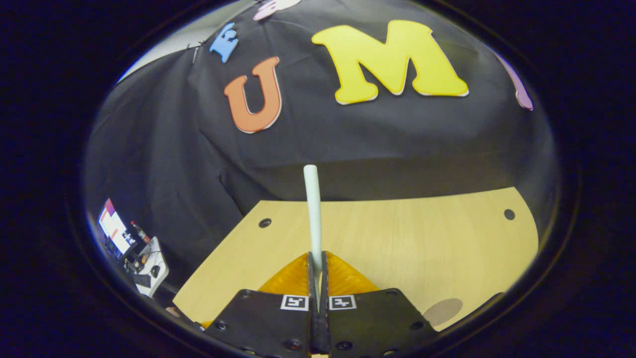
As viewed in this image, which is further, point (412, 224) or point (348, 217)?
point (348, 217)

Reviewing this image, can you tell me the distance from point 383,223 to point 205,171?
2.947 ft

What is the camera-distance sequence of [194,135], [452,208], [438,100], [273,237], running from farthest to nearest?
[194,135]
[273,237]
[452,208]
[438,100]

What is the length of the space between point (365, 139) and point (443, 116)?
0.233 meters

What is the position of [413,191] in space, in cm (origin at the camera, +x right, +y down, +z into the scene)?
(29.2, 2.6, 43.3)

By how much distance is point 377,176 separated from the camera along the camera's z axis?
454mm

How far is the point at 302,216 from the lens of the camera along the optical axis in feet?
1.832

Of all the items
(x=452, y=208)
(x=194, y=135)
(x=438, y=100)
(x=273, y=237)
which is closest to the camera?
(x=438, y=100)

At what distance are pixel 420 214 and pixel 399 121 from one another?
30.4 cm

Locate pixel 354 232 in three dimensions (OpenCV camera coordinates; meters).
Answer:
(0.099, 0.158, 0.431)

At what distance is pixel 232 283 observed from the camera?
1.205 feet

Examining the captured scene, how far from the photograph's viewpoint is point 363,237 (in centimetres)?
40.3

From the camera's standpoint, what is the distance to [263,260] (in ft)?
1.356

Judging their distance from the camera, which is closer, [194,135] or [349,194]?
[349,194]

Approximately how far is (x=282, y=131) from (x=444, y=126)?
493 millimetres

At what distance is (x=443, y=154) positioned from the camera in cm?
31.9

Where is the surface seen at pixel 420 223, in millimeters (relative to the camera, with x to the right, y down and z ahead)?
(282, 126, 369)

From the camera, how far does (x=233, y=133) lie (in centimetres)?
61.2

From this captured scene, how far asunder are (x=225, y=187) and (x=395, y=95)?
936 mm

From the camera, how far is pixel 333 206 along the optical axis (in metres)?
0.562

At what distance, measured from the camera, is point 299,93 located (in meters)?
0.408

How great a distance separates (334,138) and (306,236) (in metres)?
0.341

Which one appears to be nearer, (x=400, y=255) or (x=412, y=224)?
(x=400, y=255)
